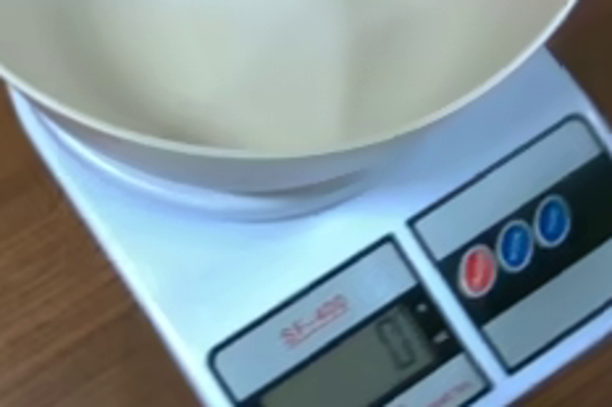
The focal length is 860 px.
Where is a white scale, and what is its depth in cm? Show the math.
Pixel: (369, 316)
Opposite edges: (155, 326), (552, 61)
Size in the image = √((552 - 155)² + (326 - 61)²) = 477 px
Physical size ≈ 15.0 cm
Depth = focal length · physical size / size in the image = 860 · 15.0 / 477 = 27.0 cm
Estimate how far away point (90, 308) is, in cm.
27.4
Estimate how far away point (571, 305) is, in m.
0.259
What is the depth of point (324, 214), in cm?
25.6
